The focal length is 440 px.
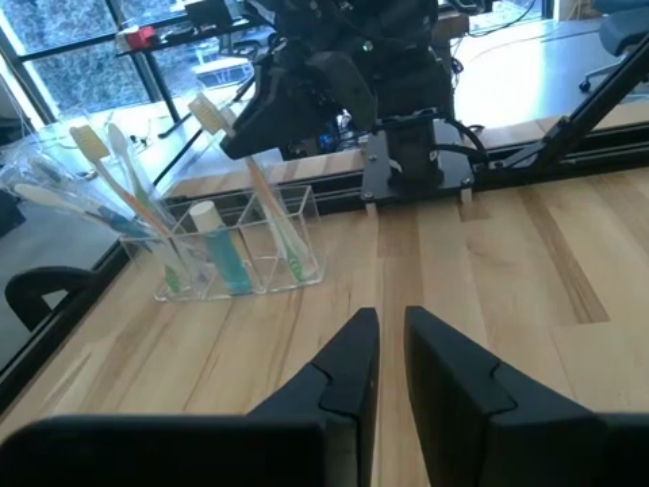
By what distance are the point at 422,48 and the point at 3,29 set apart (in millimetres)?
5353

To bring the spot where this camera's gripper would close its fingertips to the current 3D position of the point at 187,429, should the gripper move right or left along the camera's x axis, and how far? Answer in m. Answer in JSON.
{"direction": "left", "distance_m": 0.029}

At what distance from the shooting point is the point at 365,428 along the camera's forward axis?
0.208 ft

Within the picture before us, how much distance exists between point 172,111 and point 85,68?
1.003 m

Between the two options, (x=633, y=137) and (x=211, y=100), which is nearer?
(x=211, y=100)

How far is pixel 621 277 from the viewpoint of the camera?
325mm

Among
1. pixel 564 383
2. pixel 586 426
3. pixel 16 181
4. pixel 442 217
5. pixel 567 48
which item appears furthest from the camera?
pixel 567 48

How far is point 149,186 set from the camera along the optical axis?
1.375 ft

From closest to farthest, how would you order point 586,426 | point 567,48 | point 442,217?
point 586,426
point 442,217
point 567,48

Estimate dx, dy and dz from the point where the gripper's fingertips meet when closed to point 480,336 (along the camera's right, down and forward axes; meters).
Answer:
(0.098, 0.049, 0.208)

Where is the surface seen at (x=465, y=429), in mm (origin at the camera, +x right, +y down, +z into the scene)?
(21, 28, 63)

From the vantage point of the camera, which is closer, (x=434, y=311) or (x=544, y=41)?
(x=434, y=311)

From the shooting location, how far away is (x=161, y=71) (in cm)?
424.3

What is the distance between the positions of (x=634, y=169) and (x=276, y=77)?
0.386m

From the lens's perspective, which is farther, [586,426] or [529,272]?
[529,272]

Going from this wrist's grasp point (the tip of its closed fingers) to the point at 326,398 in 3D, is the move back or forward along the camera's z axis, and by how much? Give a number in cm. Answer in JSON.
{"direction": "back", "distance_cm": 4.6}

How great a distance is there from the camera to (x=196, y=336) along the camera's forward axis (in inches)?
15.88

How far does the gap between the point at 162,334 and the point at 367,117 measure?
0.903 ft

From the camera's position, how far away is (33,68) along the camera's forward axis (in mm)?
4494

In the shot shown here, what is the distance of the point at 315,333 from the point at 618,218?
0.296 m

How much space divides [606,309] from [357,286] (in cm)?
20.1

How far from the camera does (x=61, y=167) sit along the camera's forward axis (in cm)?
37.9

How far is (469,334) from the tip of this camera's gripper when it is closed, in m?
0.236

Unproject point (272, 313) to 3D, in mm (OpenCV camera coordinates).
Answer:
(-47, 64, 403)

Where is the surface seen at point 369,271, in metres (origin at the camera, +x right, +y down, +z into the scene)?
(0.044, 0.027, 0.418)

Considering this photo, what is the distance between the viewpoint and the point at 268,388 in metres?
0.330

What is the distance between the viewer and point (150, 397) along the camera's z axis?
35.5cm
